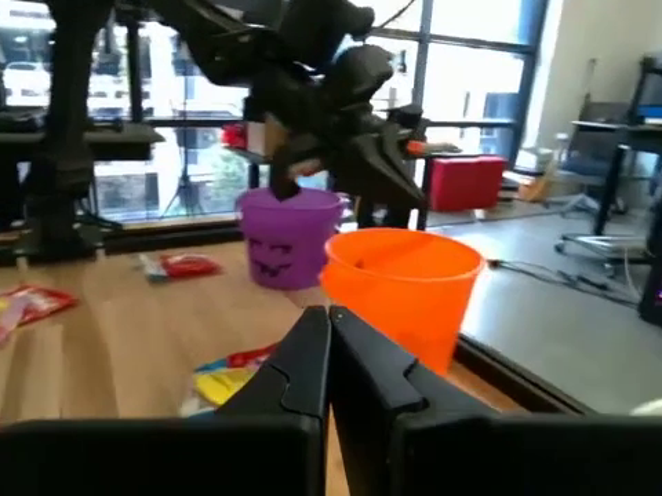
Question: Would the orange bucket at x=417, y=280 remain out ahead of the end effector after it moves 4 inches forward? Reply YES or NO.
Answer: YES

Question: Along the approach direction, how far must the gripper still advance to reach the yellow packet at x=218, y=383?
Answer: 8.2 inches

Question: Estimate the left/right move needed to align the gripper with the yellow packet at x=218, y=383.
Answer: 2.7 inches left

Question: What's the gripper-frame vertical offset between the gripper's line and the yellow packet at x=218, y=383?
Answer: 6.9 inches down

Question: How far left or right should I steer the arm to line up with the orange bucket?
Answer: 3.5 inches right

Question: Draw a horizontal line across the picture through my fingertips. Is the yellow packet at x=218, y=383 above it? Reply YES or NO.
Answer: NO

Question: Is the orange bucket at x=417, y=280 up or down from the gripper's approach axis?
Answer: down

